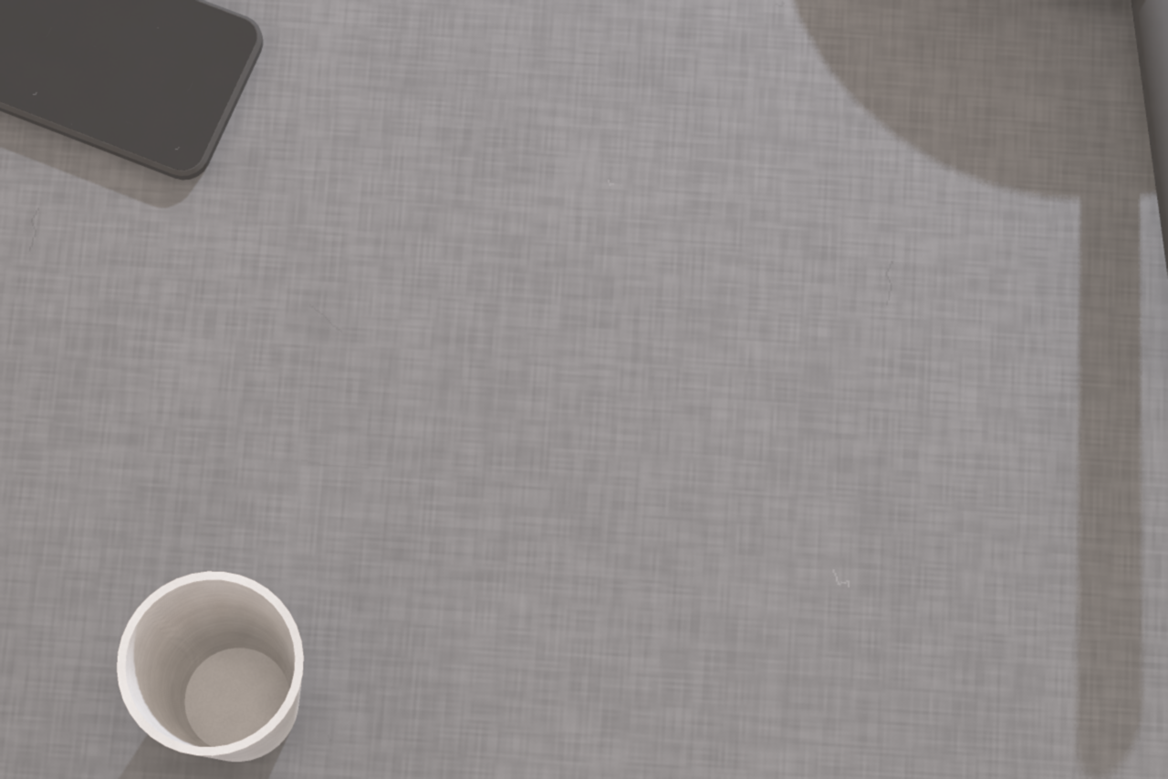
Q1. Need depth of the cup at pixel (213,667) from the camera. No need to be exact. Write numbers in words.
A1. Forty-four inches

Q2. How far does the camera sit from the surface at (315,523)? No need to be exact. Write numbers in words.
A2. Forty-four inches

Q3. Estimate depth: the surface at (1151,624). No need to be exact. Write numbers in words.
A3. Forty-four inches

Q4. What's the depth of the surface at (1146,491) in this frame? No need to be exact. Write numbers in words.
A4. Forty-five inches

